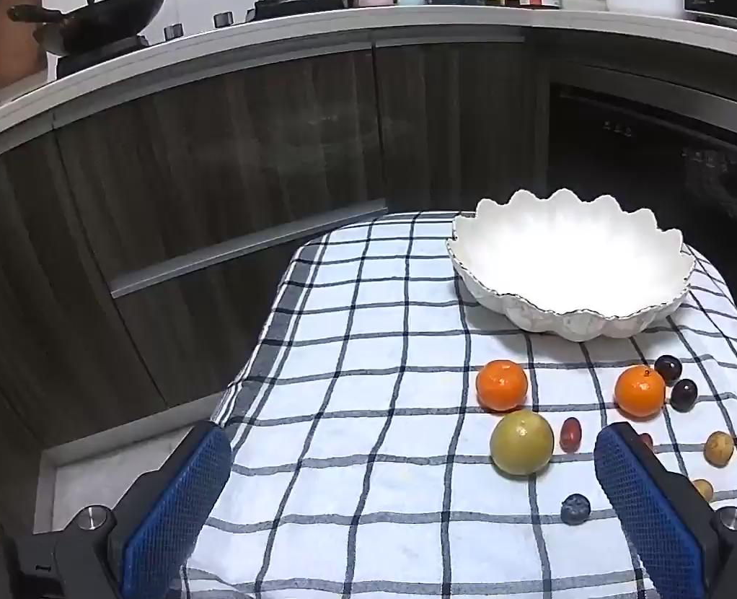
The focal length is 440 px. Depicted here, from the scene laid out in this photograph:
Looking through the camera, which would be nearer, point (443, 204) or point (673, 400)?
point (673, 400)

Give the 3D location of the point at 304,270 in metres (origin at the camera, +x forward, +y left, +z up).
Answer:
(0.580, 0.084, 0.038)

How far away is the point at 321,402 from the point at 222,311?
1.803 ft

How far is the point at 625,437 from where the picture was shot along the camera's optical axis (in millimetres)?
88

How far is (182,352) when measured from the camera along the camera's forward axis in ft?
2.881

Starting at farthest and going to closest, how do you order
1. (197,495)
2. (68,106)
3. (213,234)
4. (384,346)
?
(213,234) > (68,106) > (384,346) > (197,495)

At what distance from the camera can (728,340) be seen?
13.98 inches

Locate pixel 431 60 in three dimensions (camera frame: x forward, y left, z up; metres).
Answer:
(0.770, -0.114, 0.465)

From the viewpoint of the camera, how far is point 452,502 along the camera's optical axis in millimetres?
285

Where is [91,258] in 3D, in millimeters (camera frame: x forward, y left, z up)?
(706, 518, 76)

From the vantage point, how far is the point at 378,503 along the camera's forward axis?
0.967 ft

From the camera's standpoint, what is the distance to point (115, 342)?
80.3 centimetres

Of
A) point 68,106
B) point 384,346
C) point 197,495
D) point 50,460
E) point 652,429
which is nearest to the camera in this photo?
point 197,495

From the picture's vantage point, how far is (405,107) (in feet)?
2.635

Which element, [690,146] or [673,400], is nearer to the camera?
[673,400]

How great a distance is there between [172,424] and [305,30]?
2.908 ft

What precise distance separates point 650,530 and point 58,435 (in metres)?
1.154

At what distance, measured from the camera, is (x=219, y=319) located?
877mm

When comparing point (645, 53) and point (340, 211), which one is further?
point (340, 211)

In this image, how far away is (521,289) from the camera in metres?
0.486

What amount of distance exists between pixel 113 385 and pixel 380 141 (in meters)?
0.764

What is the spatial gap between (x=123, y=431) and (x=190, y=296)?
0.407 m

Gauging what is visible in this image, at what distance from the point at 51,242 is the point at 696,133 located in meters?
1.142
